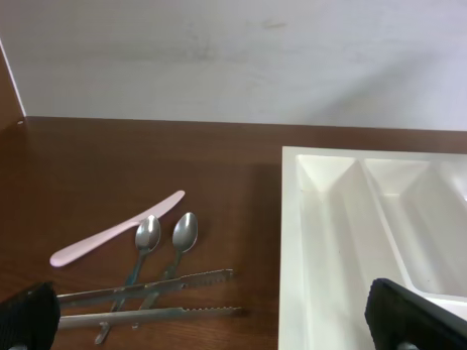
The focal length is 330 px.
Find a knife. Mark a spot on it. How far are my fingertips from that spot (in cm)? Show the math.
Where the fingertips would meet: at (211, 298), depth: about 9.5 cm
Knife: at (69, 253), depth: about 34.6 cm
Forward = object depth - fingertip depth = 34.6 - 9.5 = 25.1 cm
Right of the fingertips: about -15.4 cm
Down from the fingertips: about 4.2 cm
Total distance = sqrt(forward^2 + right^2 + down^2) = sqrt(25.1^2 + (-15.4)^2 + 4.2^2) = 29.7 cm
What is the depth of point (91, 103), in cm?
65.5
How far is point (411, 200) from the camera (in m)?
0.402
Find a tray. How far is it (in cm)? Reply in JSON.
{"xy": [380, 221], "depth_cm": 30.4}
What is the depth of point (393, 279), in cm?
26.1
